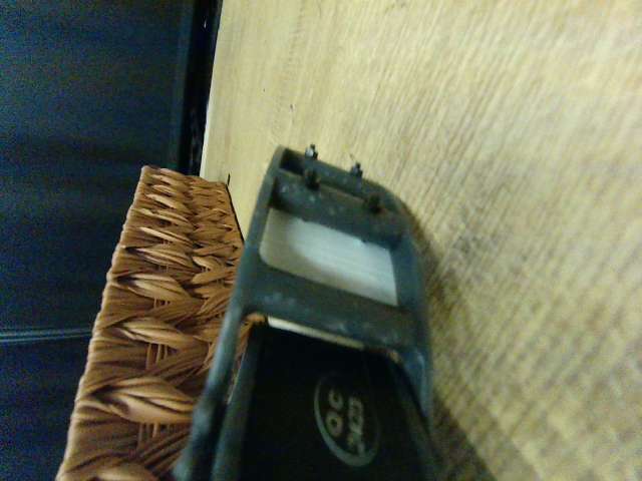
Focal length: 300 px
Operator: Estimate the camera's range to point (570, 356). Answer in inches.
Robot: 1.8 inches
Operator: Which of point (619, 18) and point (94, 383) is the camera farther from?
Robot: Point (94, 383)
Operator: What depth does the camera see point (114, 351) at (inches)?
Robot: 4.7 inches
